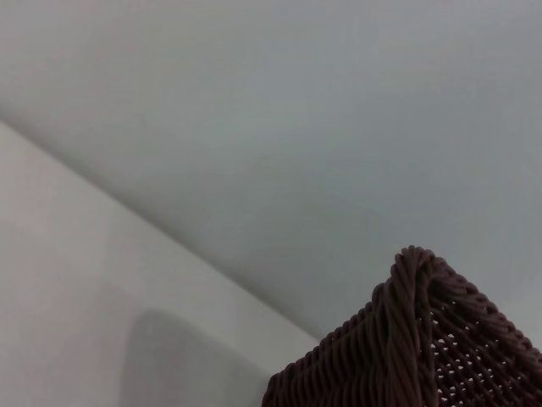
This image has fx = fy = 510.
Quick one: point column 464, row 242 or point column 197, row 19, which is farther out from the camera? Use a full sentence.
Depth comparison of point column 197, row 19 and point column 464, row 242: the farther is point column 464, row 242.

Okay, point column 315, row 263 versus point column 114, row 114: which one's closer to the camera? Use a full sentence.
Between point column 315, row 263 and point column 114, row 114, the lens is nearest to point column 114, row 114.

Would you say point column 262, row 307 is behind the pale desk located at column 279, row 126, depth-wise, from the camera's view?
Yep.

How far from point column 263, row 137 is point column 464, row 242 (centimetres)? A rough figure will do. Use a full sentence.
Measured in 3D, the distance from point column 464, row 242 to point column 263, row 137 is 18 cm.

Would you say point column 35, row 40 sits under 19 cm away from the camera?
Nope.

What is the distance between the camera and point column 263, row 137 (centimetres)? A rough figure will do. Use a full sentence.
Seen from the camera, point column 263, row 137 lies at a depth of 36 cm.

